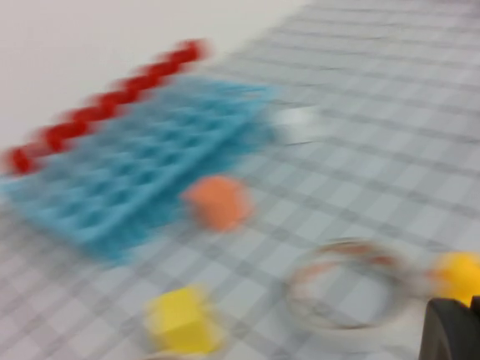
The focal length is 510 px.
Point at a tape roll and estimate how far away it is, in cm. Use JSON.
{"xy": [397, 327], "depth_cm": 33.3}
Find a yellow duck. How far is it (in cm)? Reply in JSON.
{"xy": [464, 275], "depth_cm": 33.1}
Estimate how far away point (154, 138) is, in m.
0.534
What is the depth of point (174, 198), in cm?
50.3
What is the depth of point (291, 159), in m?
0.550
